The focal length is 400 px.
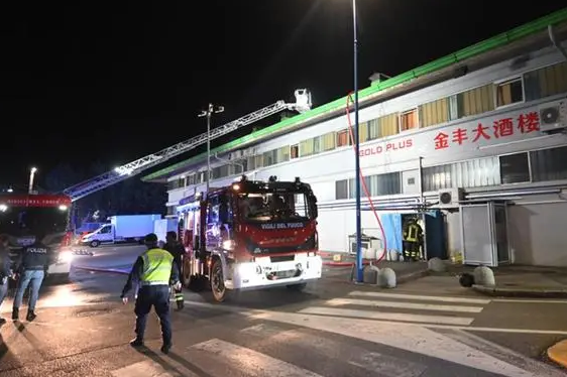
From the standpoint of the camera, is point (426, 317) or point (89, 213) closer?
point (426, 317)

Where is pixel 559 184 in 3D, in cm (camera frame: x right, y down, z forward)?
(959, -11, 1250)

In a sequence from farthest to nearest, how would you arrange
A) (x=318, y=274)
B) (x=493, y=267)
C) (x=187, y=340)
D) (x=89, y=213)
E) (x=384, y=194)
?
1. (x=89, y=213)
2. (x=384, y=194)
3. (x=493, y=267)
4. (x=318, y=274)
5. (x=187, y=340)

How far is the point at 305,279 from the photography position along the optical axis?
10167 millimetres

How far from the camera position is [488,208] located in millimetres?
13297

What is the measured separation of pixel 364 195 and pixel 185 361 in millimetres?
15511

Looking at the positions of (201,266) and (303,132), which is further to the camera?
(303,132)

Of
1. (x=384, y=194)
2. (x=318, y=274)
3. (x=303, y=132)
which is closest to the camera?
(x=318, y=274)

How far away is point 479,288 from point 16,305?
10678 mm

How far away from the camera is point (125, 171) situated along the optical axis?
39158mm

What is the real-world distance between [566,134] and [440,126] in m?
5.20

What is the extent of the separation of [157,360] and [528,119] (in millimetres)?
14079

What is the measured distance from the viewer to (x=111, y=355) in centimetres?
634

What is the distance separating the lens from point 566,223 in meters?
12.4

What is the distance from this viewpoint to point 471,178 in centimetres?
1537

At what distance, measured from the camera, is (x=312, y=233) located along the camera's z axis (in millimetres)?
10417

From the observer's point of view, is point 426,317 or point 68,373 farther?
point 426,317

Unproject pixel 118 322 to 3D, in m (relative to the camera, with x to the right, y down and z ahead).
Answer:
(-3.26, 2.70, 8.68)

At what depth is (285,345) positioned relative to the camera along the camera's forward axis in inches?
248

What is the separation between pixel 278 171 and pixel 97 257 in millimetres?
12696

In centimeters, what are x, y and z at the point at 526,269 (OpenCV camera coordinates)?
(830, 279, 1252)

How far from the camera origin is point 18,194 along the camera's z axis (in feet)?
51.4

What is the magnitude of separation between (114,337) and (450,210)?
1319cm
